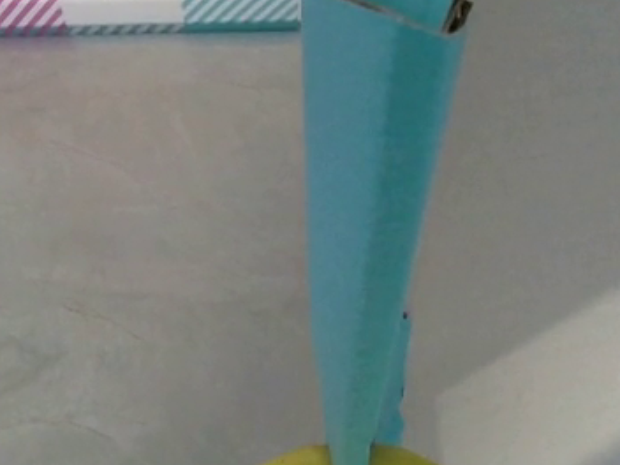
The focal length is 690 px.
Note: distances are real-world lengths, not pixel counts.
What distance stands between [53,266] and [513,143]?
35.8 cm

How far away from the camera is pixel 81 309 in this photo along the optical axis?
0.39 m

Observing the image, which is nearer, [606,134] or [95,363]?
[606,134]

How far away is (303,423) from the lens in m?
0.35

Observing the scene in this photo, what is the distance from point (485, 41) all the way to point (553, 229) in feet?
0.10

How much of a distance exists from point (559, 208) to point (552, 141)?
11 millimetres

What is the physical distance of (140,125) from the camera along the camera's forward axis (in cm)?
46.4

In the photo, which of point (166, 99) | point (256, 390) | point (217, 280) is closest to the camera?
point (256, 390)

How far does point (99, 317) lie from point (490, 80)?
1.107 ft

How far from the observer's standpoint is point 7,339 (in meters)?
0.38

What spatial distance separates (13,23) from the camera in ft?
1.71

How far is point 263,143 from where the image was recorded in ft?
1.50

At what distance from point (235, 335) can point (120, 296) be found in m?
0.07

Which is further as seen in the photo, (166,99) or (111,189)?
(166,99)

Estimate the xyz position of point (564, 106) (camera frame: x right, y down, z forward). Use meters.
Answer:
(0.034, -0.017, 0.090)

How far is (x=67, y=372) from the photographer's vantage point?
367 millimetres

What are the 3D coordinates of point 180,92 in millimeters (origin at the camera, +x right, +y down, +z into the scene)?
(-89, -97, 482)

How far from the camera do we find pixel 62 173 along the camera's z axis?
440 mm

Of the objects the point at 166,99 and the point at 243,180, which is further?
the point at 166,99

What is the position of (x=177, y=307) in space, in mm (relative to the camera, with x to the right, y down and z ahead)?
(-74, 42, 390)

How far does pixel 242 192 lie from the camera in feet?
1.43

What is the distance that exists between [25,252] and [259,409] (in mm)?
167

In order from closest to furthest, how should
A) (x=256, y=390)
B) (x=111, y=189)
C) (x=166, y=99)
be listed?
(x=256, y=390) < (x=111, y=189) < (x=166, y=99)
